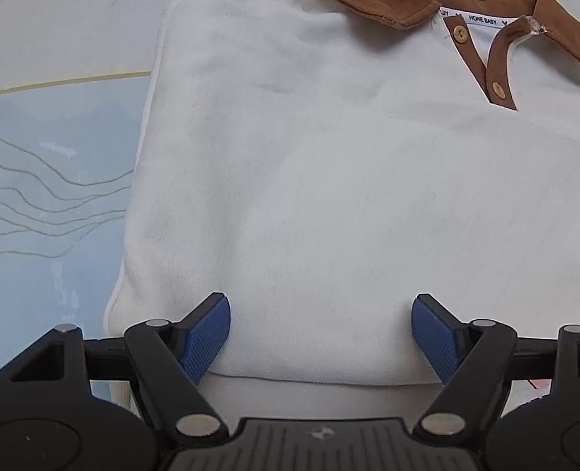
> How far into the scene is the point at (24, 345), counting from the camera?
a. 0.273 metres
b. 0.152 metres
b. 0.152 metres
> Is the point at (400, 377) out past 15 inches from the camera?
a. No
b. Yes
a. No
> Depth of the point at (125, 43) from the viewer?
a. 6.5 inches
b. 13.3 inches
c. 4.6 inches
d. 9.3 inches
d. 9.3 inches
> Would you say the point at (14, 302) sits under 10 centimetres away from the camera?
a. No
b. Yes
a. No
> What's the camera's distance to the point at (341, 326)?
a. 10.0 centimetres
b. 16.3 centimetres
b. 16.3 centimetres
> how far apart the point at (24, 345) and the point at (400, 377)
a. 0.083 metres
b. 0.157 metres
b. 0.157 metres
